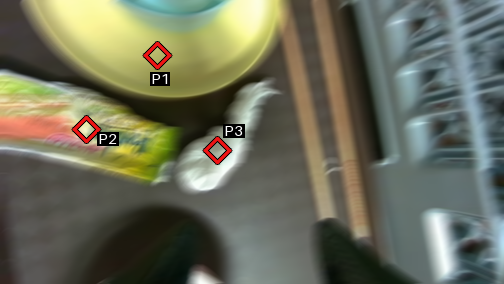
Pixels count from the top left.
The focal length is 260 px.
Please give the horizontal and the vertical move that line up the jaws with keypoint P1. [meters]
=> Left by 0.075m; up by 0.046m.
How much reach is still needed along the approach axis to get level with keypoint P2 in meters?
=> 0.096m.
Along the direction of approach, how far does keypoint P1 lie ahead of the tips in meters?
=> 0.140m.
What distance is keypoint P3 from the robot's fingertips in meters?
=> 0.102m.
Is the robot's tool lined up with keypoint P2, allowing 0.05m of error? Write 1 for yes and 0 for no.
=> 0
